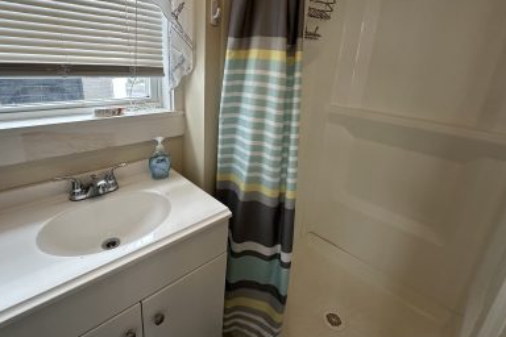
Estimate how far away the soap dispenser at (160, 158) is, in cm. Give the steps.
Endpoints: (157, 136), (160, 179)
Physical span ≈ 17.0 cm
Apparent span = sqrt((160 - 157)^2 + (179 - 136)^2) = 43 px
Focal length ≈ 260 px
Distance from the camera = focal length * physical span / apparent span = 260 * 17.0 / 43 = 102.8 cm
